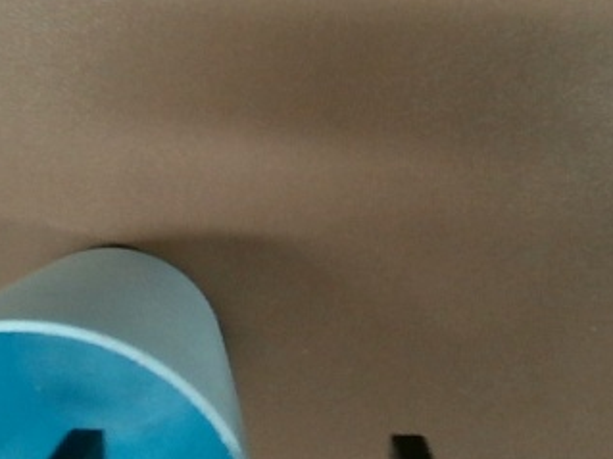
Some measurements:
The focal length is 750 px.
distance camera to the spot at pixel 521,244: 0.204 metres
camera range to the spot at pixel 256,43: 0.186 metres
range the spot at pixel 421,60 to the spot at pixel 256,43: 0.042 metres
the spot at pixel 385,373 range from camera: 0.210 metres
